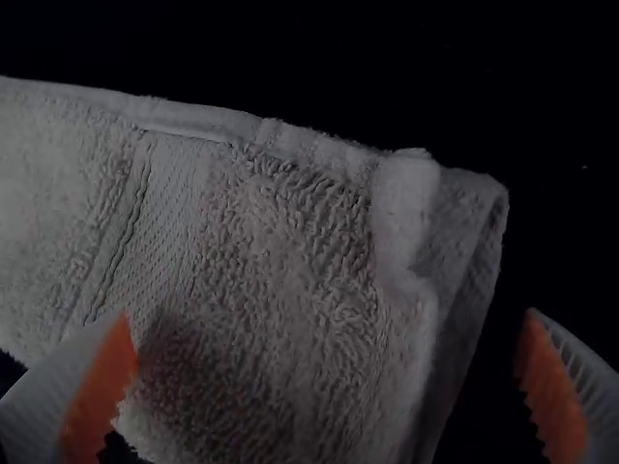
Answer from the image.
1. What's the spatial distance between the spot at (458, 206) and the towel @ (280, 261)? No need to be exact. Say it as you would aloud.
Four centimetres
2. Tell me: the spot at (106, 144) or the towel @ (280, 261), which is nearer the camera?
The towel @ (280, 261)
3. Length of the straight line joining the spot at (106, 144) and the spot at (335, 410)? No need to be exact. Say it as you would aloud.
Eleven centimetres
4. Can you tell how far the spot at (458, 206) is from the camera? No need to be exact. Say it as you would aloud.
Twelve centimetres
